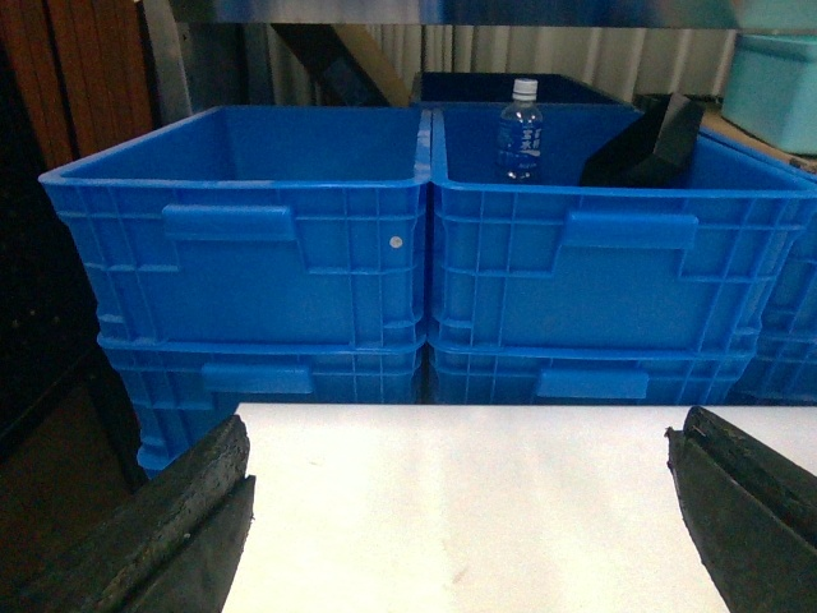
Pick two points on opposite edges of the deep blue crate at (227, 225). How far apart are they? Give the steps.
Real size ≈ 29.6 cm
Edges: (66, 223), (425, 228)
Size in the image = √((425 - 66)² + (228 - 223)²) = 359 px
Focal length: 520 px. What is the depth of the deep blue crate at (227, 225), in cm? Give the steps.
Distance from the camera = focal length · real size / size in the image = 520 · 29.6 / 359 = 42.9 cm
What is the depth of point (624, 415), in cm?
47.9
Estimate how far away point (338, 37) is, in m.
1.12
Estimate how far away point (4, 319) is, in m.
0.76
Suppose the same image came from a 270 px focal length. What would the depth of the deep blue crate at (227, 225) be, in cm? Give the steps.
Distance from the camera = focal length · real size / size in the image = 270 · 29.6 / 359 = 22.3 cm
